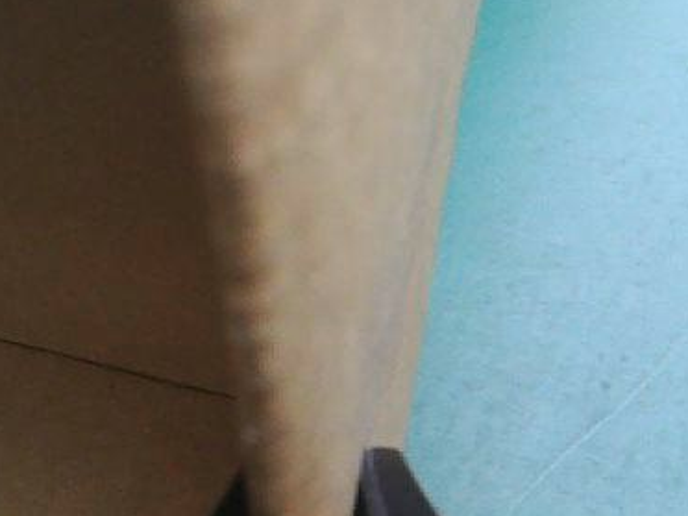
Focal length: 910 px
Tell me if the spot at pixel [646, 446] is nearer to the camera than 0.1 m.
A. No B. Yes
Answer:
A. No
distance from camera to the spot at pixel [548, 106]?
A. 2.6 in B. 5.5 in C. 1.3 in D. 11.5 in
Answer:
D. 11.5 in
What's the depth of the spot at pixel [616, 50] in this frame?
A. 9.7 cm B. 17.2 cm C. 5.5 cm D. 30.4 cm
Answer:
D. 30.4 cm
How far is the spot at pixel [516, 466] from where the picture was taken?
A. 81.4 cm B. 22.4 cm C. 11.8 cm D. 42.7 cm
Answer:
B. 22.4 cm
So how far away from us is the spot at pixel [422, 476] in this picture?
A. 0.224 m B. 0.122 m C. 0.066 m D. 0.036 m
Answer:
A. 0.224 m
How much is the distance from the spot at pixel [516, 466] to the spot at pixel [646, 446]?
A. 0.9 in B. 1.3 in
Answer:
B. 1.3 in
